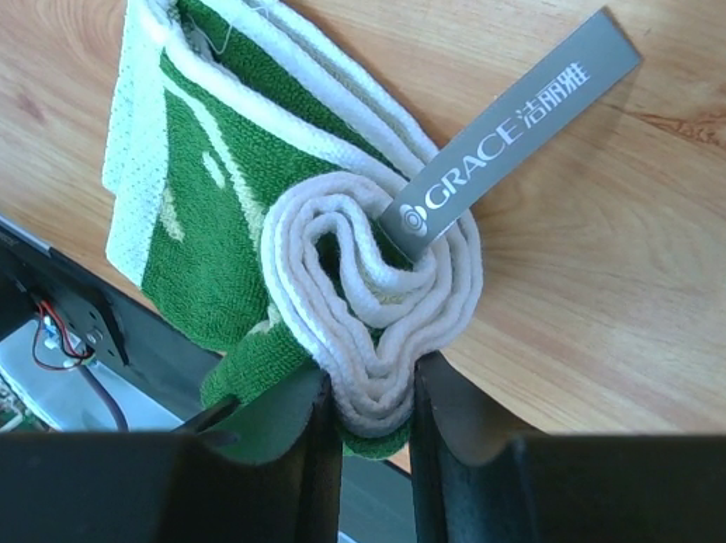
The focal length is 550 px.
Question: Looking at this photo, what's the depth of the grey label at x=586, y=66? No need to be exact. Reply in plain English.
Answer: Approximately 10 cm.

Question: Report the longest visible dimension of the grey label at x=586, y=66. No need to be exact. Reply in plain English.
Answer: About 6 cm, I think.

Question: need distance the towel at x=261, y=152 to the grey label at x=586, y=66
No need to be exact. Reply in plain English.
Answer: My estimate is 7 cm.

Question: For the grey label at x=586, y=66, is its width over 3 cm? Answer yes or no.
Answer: no

Question: Depth estimate for the towel at x=261, y=152, please. No need to be exact. Reply in plain English.
Answer: Somewhere near 13 cm.

